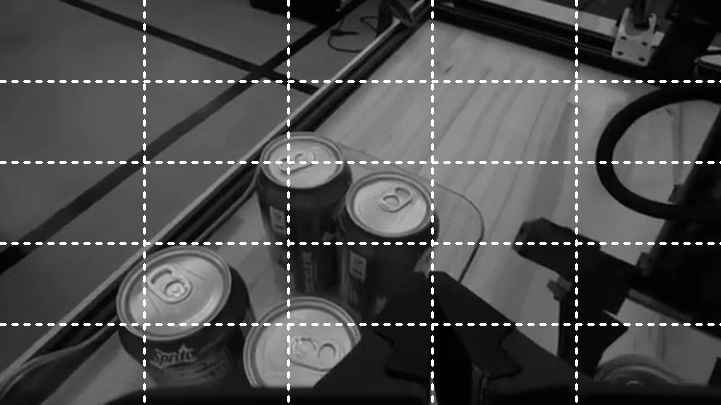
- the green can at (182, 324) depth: 207 mm
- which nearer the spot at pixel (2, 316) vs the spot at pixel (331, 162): the spot at pixel (331, 162)
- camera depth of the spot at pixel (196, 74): 2084 mm
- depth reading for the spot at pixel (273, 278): 369 mm
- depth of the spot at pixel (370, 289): 280 mm
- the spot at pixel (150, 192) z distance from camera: 1575 mm
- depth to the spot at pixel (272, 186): 279 mm
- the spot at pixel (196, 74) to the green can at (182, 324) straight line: 2098 mm
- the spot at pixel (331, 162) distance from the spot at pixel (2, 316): 1419 mm
